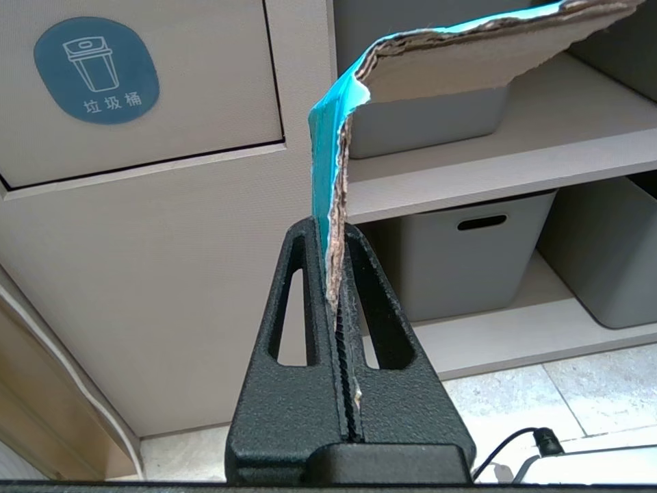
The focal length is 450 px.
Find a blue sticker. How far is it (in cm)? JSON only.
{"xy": [94, 64], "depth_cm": 38.3}
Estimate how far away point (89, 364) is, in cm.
62.9
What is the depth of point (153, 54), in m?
0.38
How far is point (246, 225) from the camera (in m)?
0.51
